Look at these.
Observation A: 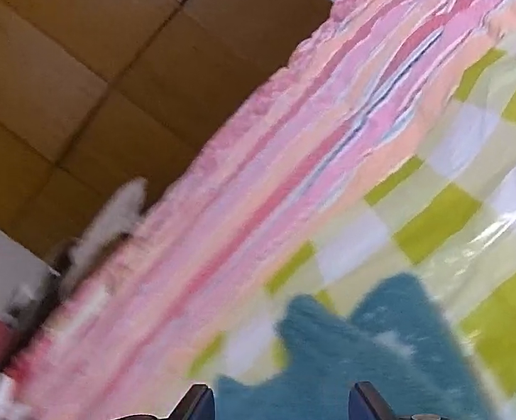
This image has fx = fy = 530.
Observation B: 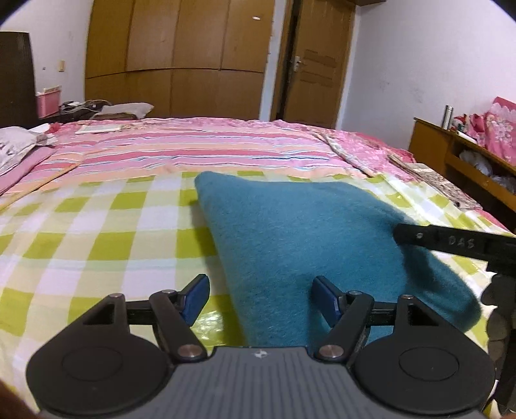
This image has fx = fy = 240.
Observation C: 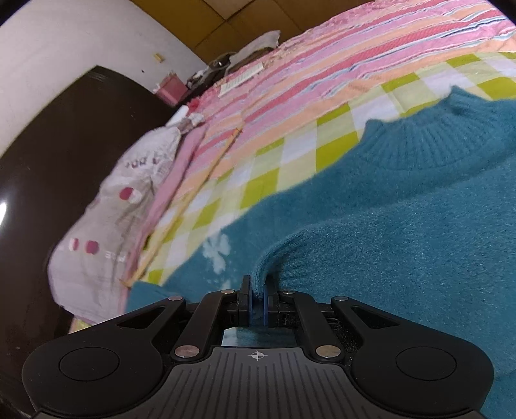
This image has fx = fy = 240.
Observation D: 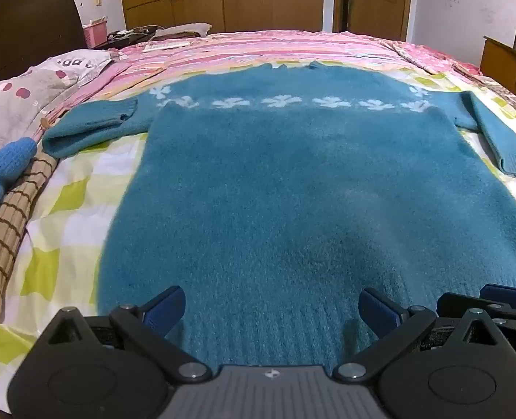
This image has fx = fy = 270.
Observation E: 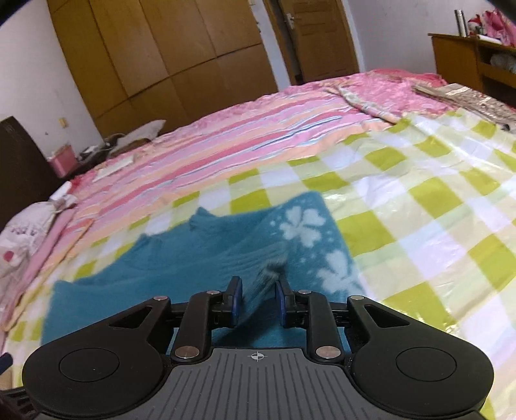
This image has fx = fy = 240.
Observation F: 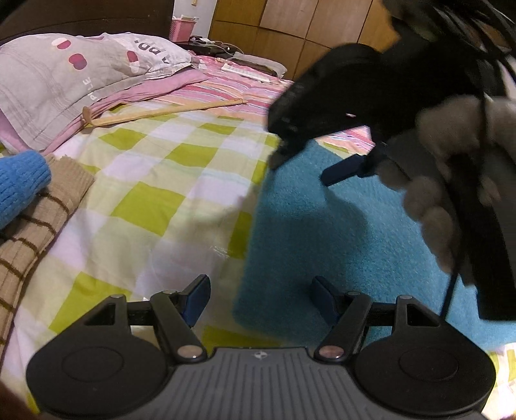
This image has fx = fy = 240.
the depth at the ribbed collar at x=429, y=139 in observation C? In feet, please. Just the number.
0.5
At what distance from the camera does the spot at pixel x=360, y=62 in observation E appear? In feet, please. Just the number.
7.3
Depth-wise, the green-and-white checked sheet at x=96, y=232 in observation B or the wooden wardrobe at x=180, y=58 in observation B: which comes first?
green-and-white checked sheet
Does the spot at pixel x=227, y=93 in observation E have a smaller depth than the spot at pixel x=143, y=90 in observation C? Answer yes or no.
No
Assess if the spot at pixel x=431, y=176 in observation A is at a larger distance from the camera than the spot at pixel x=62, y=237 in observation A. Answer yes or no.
No
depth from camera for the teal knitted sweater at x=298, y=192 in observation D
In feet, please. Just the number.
0.8
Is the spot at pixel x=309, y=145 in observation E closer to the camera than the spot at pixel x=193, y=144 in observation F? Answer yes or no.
No
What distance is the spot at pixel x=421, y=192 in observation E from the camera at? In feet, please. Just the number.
0.8
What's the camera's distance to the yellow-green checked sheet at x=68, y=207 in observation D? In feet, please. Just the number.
0.8
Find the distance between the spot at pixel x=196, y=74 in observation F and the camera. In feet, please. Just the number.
2.0
